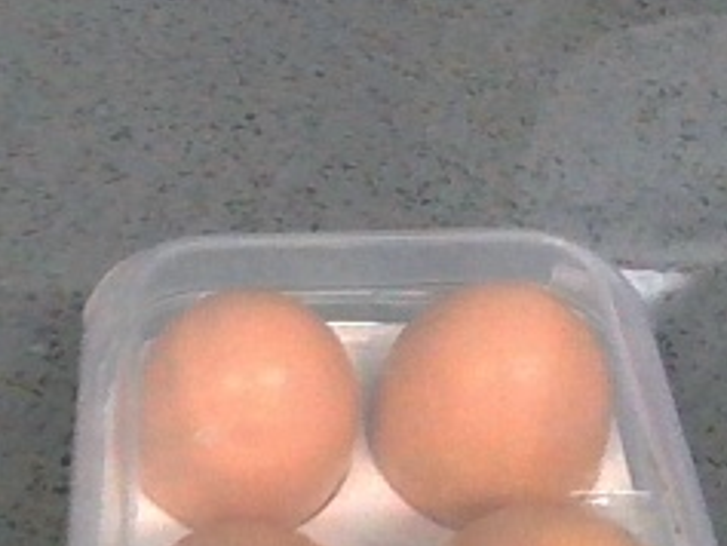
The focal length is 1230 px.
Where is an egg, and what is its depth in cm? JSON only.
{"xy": [489, 412], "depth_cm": 20.4}
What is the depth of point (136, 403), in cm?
20.8
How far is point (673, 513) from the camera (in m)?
0.187
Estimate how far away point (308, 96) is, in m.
0.339
